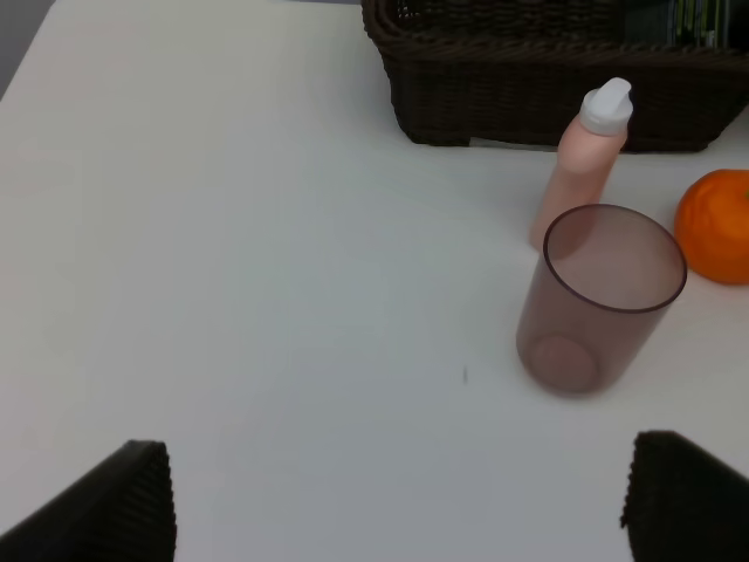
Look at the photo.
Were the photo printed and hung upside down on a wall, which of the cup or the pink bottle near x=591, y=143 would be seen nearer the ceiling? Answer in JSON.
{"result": "the cup"}
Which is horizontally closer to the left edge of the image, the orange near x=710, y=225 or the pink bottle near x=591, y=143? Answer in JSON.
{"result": "the pink bottle"}
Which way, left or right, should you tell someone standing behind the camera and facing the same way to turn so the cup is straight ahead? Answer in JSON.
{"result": "right"}
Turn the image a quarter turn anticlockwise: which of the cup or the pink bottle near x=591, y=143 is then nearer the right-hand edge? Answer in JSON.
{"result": "the cup"}
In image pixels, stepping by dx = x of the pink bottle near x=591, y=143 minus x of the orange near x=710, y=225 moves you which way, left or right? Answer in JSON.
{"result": "left"}
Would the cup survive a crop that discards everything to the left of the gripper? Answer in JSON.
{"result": "yes"}
